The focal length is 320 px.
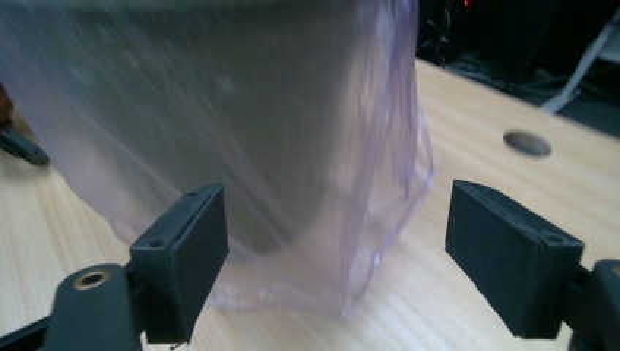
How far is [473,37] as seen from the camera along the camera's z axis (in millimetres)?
1874

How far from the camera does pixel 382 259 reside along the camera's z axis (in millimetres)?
249

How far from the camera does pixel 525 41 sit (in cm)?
149.6

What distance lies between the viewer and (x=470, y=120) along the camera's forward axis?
388 millimetres

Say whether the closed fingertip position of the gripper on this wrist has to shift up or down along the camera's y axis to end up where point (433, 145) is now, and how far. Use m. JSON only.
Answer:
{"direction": "up", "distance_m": 0.040}

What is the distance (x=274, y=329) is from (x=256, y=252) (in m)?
0.055

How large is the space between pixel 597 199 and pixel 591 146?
0.091 meters

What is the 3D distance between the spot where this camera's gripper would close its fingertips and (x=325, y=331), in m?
0.138

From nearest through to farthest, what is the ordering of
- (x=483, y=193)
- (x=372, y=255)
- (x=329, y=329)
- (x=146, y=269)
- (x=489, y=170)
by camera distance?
(x=146, y=269)
(x=483, y=193)
(x=329, y=329)
(x=372, y=255)
(x=489, y=170)

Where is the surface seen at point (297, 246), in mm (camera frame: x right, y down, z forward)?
(-9, 55, 245)

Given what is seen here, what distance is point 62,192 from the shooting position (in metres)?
0.293

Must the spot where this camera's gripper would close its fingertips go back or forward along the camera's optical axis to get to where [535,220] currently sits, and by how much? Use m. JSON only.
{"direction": "back", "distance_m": 0.040}

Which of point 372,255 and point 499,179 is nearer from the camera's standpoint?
point 372,255

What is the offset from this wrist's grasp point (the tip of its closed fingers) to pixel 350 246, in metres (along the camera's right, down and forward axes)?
(0.024, 0.050, 0.141)

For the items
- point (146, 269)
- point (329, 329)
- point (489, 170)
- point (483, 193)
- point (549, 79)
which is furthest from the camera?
point (549, 79)

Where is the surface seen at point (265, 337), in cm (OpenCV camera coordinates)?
(-2.9, 10.6, 20.7)

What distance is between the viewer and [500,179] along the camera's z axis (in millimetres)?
316

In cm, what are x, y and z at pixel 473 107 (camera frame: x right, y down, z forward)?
(21.2, -8.8, 41.0)

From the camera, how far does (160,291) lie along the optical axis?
0.211 ft

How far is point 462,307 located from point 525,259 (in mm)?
184

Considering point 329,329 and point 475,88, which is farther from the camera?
point 475,88

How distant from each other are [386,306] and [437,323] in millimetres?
35

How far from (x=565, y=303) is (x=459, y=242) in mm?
31

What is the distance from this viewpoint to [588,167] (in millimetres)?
330

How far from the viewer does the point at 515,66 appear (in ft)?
5.211

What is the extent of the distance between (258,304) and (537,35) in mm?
1769
